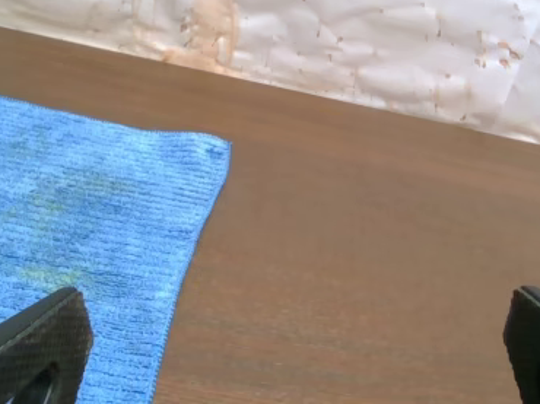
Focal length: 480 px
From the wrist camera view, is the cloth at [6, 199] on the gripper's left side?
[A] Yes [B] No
[A]
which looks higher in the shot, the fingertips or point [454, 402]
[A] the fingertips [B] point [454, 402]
[A]
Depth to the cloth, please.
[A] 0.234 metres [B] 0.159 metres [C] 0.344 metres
[C]
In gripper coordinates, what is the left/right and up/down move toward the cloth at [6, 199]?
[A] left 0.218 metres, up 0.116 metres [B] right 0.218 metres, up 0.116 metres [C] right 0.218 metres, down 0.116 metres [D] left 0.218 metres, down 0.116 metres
[D]
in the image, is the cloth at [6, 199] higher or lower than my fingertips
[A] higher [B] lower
[A]
